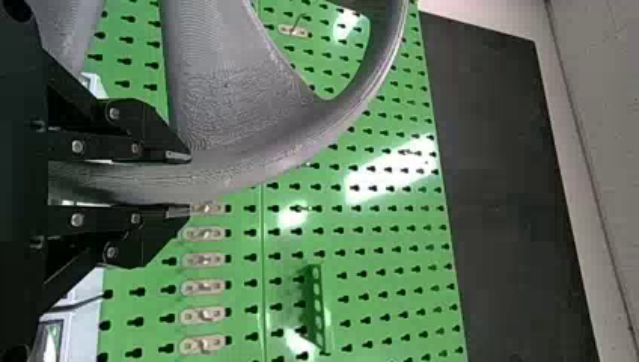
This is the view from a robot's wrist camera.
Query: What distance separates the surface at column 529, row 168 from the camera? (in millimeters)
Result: 1120 millimeters
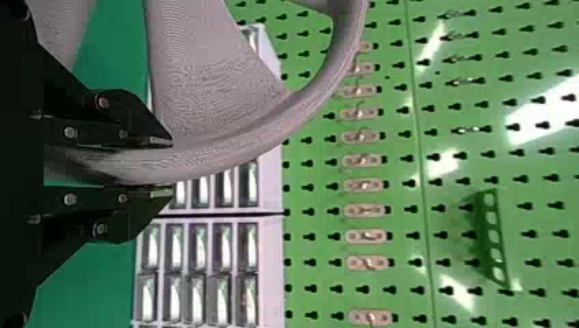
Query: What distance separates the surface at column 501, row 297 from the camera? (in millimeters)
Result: 518 millimeters
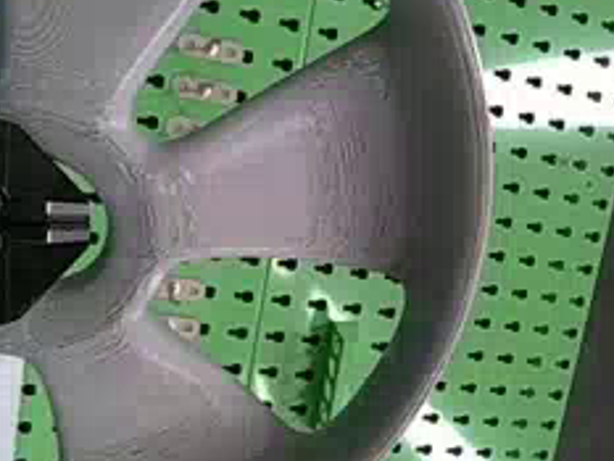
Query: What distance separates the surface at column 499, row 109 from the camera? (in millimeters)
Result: 775 millimeters
